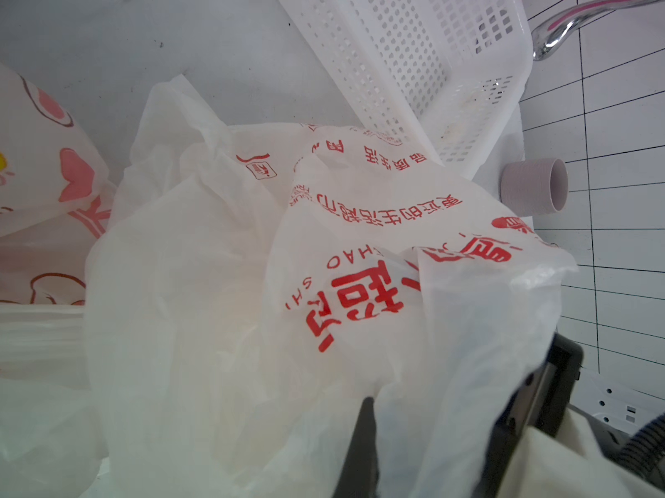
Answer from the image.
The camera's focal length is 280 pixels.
lens-to-point at column 327, row 31 distance: 25 cm
camera depth of the point at column 626, row 240: 48 cm
the point at column 304, row 79 depth: 29 cm
closer to camera (the point at column 336, row 32 vs the point at column 584, row 69): The point at column 336, row 32
the point at column 400, row 47 range from camera: 36 cm
camera depth of the point at column 577, row 47: 46 cm
distance the point at column 626, row 240 to the point at column 584, row 69: 32 cm
